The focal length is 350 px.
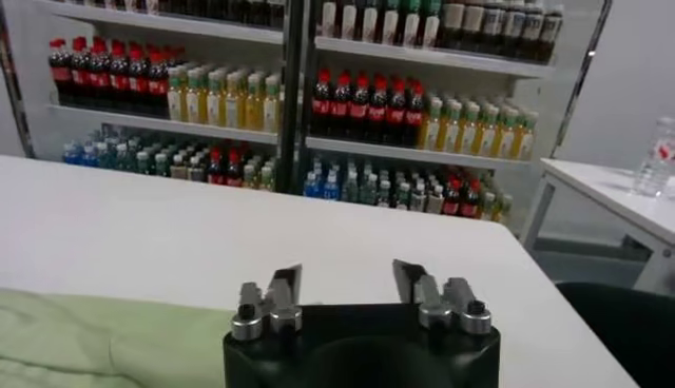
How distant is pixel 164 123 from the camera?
1.318 meters

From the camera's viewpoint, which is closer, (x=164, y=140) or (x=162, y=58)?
(x=162, y=58)

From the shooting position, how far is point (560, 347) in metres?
0.386

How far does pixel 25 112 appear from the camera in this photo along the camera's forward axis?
4.223 feet

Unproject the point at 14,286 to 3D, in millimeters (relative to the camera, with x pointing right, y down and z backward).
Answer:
(-347, 93, -368)

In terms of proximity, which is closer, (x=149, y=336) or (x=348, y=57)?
(x=149, y=336)

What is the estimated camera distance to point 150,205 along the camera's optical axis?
0.563 metres

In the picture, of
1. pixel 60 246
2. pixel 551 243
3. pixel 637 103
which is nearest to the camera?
pixel 60 246

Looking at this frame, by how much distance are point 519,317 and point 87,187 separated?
690 millimetres

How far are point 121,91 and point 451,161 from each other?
50.60 inches

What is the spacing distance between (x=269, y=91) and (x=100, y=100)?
0.658 meters

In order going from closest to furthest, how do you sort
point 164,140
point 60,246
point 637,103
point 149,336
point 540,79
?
1. point 149,336
2. point 60,246
3. point 540,79
4. point 164,140
5. point 637,103

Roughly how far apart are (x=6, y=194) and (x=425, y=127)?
1193 millimetres

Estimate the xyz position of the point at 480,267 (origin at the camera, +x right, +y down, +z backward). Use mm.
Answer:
(205, 102, -516)

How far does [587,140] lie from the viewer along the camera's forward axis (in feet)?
6.160

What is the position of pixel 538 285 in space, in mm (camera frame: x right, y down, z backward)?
(278, 123, -490)

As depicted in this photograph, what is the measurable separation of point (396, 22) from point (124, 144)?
45.50 inches

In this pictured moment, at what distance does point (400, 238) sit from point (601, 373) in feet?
0.959

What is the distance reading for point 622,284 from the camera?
1.969 metres

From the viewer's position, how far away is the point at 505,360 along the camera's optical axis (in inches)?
14.12

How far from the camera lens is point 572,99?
118.6 centimetres

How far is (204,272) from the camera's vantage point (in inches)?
16.86

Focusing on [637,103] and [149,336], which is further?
[637,103]
